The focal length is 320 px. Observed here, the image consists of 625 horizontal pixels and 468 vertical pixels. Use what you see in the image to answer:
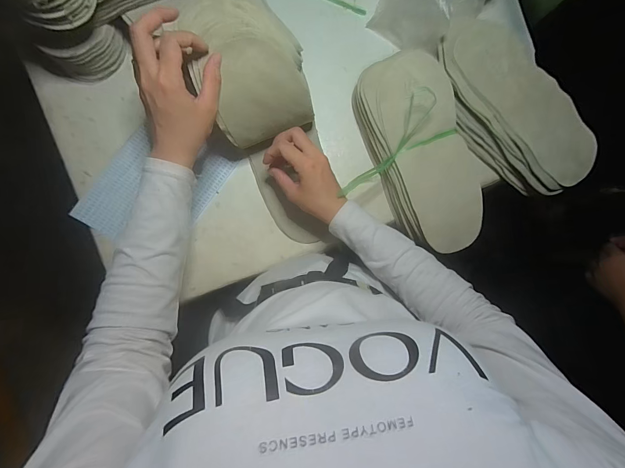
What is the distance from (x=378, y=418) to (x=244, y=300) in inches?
10.20

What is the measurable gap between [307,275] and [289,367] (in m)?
0.186

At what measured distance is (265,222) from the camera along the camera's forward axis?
47.6 cm

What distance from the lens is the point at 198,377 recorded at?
0.203 meters

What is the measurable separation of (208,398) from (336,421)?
75 millimetres

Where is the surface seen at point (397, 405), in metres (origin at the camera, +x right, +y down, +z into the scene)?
(0.048, 0.096, 0.179)

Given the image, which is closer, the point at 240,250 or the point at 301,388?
the point at 301,388

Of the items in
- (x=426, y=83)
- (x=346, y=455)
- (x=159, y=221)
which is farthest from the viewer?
(x=426, y=83)

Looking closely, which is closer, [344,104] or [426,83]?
[426,83]

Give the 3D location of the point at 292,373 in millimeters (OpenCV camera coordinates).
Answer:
(-11, 85, 200)

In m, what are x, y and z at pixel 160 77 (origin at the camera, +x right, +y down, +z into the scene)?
(-0.138, -0.145, 0.294)

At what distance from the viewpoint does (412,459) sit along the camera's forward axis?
159 mm

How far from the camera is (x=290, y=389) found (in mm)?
192

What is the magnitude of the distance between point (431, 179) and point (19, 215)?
6.297ft

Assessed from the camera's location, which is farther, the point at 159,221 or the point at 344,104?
the point at 344,104

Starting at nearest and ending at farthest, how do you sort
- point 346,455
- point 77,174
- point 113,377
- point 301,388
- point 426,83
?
point 346,455 → point 301,388 → point 113,377 → point 426,83 → point 77,174

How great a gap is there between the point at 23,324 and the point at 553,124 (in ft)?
7.009

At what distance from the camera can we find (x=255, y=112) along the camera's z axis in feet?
1.239

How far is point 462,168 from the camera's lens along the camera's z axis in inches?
16.80

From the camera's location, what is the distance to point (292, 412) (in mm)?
181

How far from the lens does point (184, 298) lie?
48.0cm

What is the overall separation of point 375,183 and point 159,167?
0.300m

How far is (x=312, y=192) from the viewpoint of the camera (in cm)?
38.1
